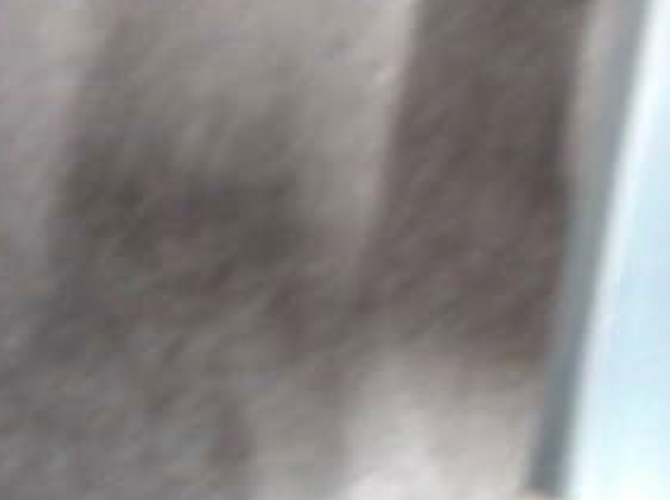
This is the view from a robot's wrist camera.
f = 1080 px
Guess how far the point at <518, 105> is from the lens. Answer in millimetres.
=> 162 millimetres
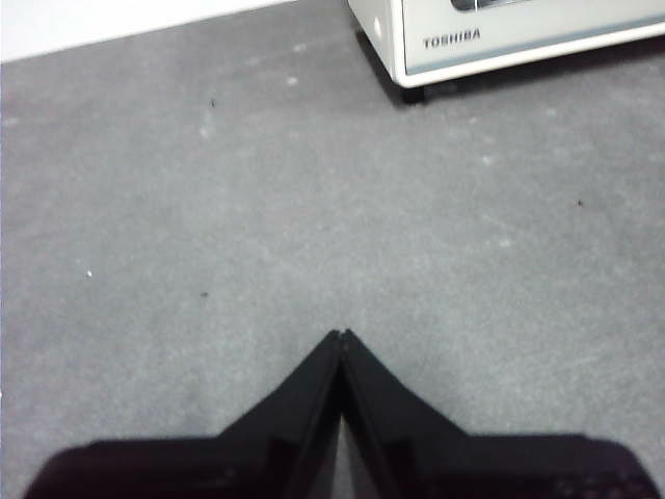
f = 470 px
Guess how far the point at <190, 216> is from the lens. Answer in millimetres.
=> 312 millimetres
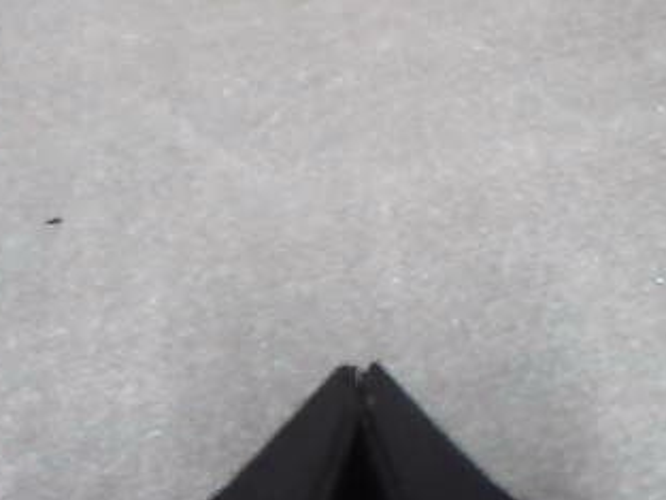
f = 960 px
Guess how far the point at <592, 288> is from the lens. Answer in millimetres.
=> 210 millimetres
